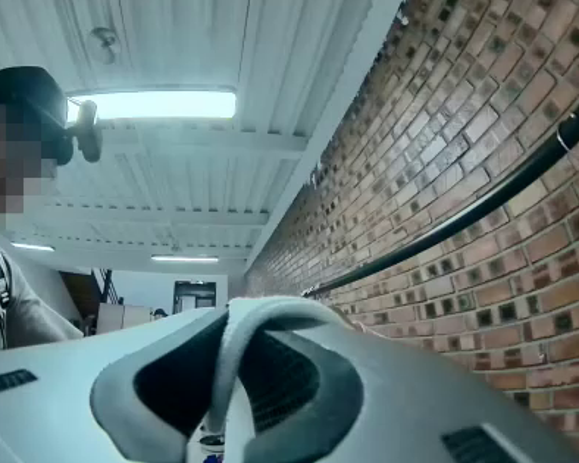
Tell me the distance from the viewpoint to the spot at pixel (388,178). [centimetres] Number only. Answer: 95.2
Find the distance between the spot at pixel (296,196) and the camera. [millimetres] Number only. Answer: 2015
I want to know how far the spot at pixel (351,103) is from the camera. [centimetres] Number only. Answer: 113.3
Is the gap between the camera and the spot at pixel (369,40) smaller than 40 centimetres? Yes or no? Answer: No
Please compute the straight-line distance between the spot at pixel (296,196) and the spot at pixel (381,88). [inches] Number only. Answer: 47.9
